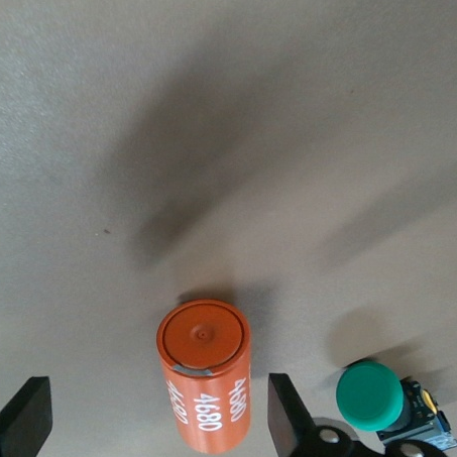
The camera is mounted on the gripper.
<question>Distance from the end of the fingers to the green button, please. No need to be exact.</question>
<answer>0.13 m</answer>
<question>Are my finger tips less than 0.01 m off from the orange cylinder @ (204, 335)? (yes/no)</question>
<answer>no</answer>
